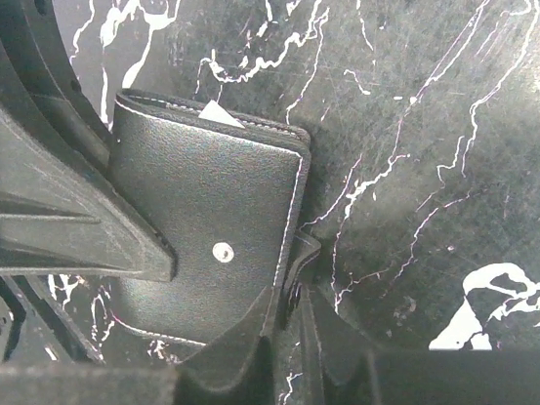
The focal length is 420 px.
Could you tell me how far to the left or right the black leather card holder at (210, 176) is from the fingers? Give it in inches.
Answer: 1.1 to the left
Along the gripper's pointing direction, how far is the fingertip plane from the black leather card holder? Give it in inches. Digits only.
Answer: 1.3
